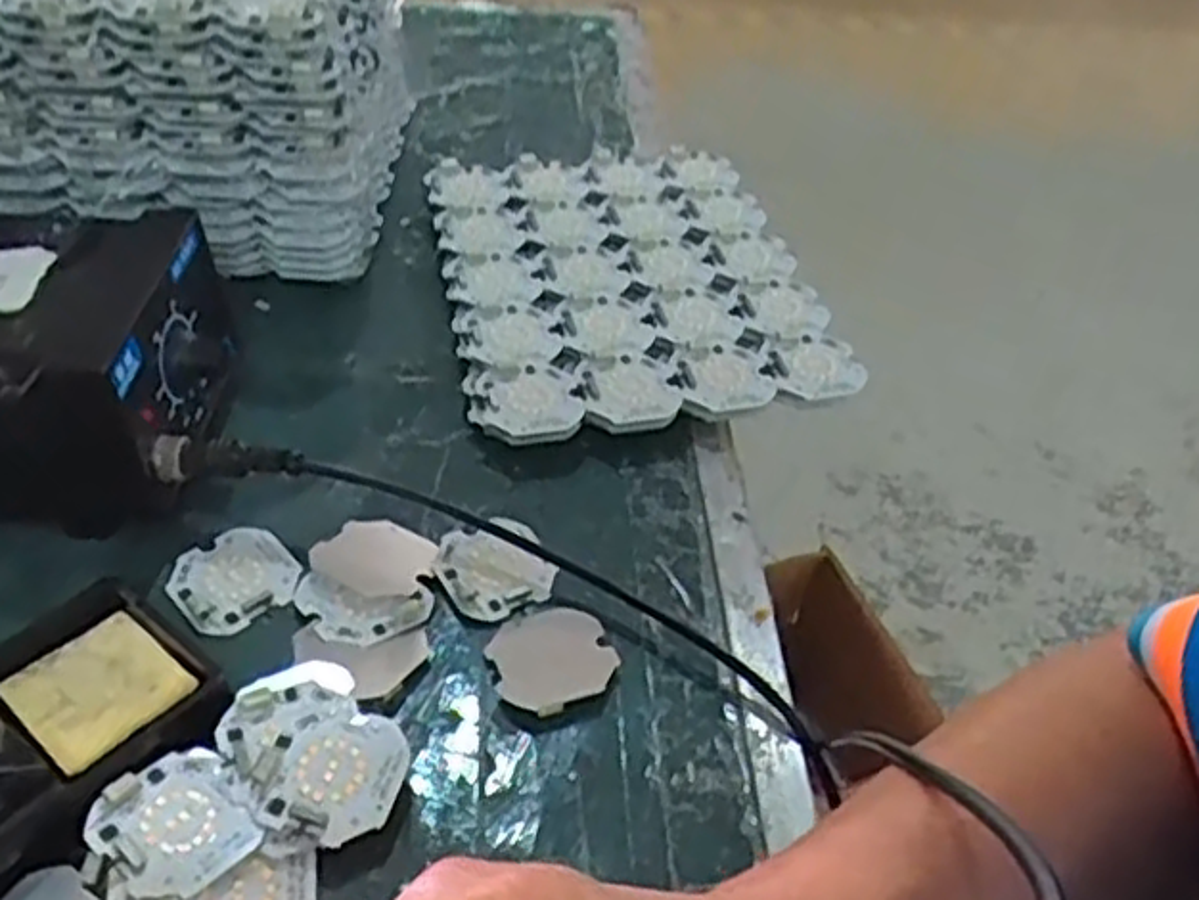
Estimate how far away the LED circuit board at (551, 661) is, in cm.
41.6
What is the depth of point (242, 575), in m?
0.431
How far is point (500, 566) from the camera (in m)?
0.439
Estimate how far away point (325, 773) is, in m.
0.360
